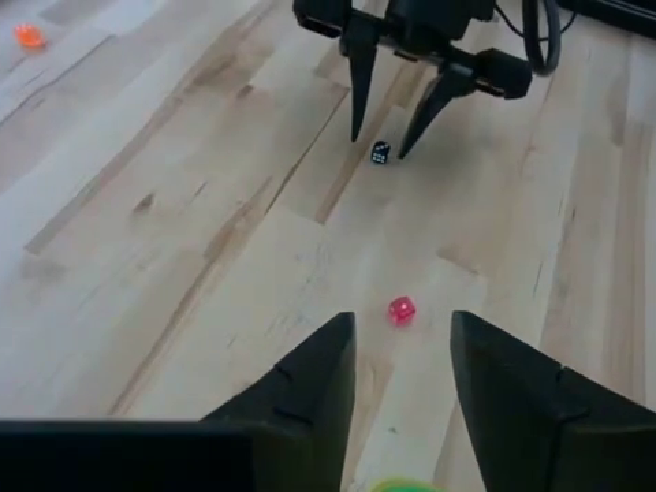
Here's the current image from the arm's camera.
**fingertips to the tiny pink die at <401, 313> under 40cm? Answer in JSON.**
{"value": true}

